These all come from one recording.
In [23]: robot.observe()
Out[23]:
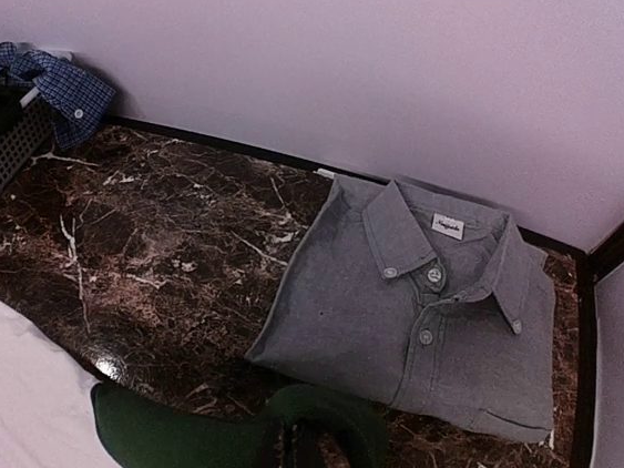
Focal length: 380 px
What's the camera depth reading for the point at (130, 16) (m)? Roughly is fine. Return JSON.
{"answer_m": 0.37}
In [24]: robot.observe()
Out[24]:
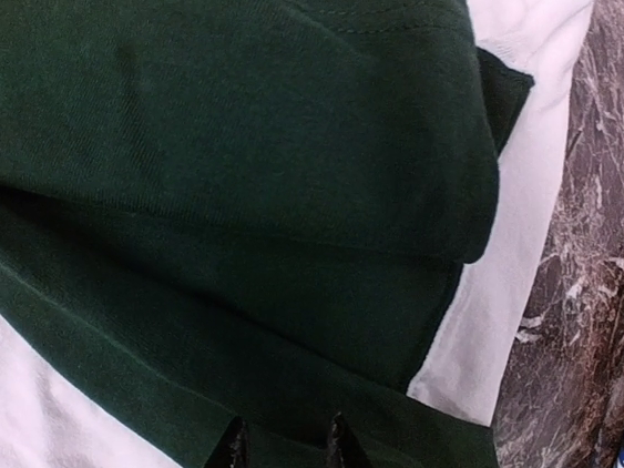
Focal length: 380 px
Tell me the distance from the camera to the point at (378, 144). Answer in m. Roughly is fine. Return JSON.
{"answer_m": 0.08}
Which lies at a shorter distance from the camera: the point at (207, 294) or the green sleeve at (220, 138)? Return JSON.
{"answer": "green sleeve at (220, 138)"}
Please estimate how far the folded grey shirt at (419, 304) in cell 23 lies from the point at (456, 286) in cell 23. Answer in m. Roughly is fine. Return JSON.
{"answer_m": 0.04}
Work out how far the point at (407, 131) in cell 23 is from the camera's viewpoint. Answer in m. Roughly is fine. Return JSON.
{"answer_m": 0.41}
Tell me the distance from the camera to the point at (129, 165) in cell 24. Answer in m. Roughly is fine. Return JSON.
{"answer_m": 0.08}
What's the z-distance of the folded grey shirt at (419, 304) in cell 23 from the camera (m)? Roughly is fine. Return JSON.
{"answer_m": 0.31}
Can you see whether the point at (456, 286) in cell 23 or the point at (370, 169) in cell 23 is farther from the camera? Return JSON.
{"answer": "point at (370, 169) in cell 23"}
